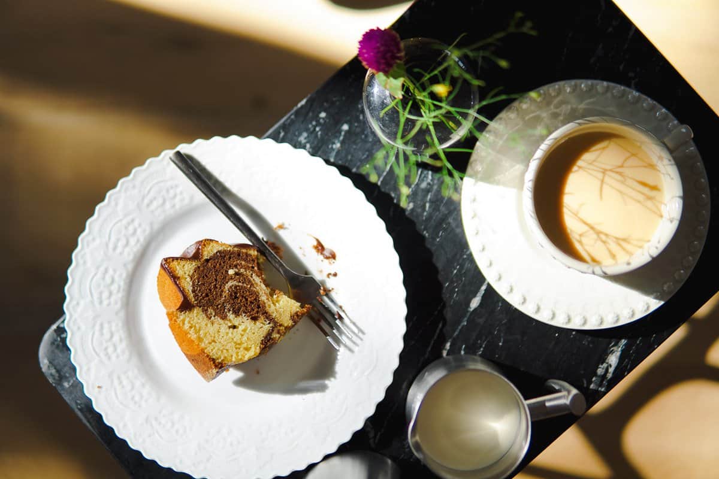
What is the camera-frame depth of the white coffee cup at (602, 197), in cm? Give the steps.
Edge pixels: (522, 197), (682, 197)
Actual span across the line of sight: about 9.7 cm
Apparent span = 682 - 522 = 160 px
Focal length: about 1020 px
Distance = focal length * actual span / apparent span = 1020 * 9.7 / 160 = 61.8 cm
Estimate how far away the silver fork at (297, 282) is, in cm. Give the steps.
Edge pixels: (179, 150), (353, 348)
Actual span across the line of sight: about 17.3 cm
Apparent span = sqrt((353 - 179)^2 + (348 - 150)^2) = 264 px
Distance = focal length * actual span / apparent span = 1020 * 17.3 / 264 = 66.8 cm
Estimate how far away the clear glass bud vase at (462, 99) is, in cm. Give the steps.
Edge pixels: (362, 95), (478, 95)
Actual span across the line of sight: about 7.5 cm
Apparent span = 478 - 362 = 116 px
Distance = focal length * actual span / apparent span = 1020 * 7.5 / 116 = 65.9 cm
